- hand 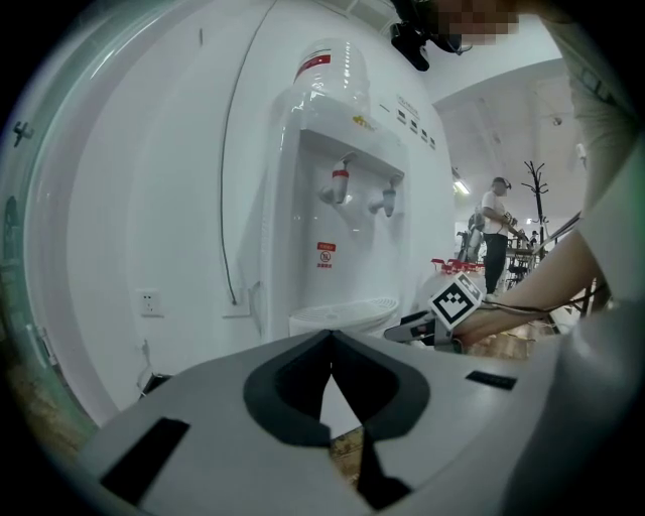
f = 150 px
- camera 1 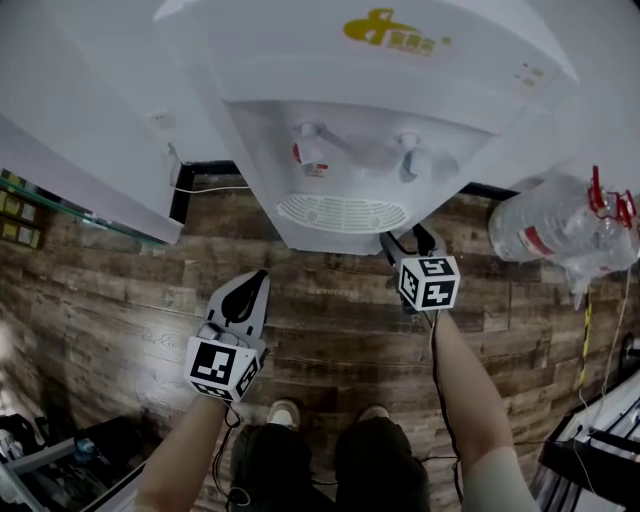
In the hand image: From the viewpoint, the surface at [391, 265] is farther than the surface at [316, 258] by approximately 73 millimetres.
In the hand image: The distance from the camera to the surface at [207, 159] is 335 millimetres.
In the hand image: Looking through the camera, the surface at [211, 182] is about 354 millimetres away.
